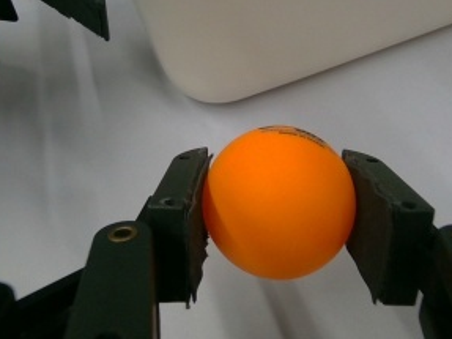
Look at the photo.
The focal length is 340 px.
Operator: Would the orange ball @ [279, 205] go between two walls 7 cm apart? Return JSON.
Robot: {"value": true}
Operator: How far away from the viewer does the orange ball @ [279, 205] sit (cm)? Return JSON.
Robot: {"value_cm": 6.5}
